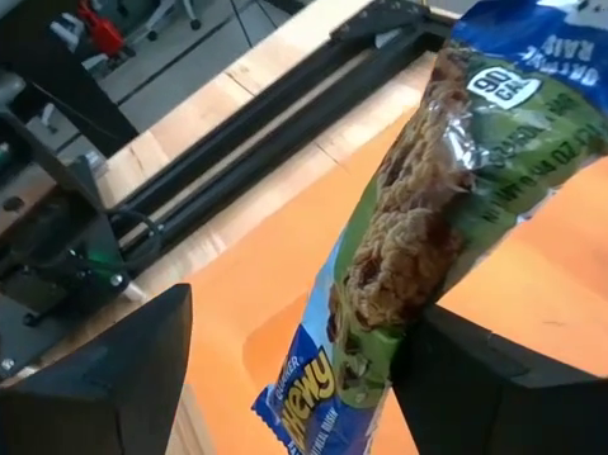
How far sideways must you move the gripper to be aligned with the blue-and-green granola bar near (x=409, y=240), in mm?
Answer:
right by 21
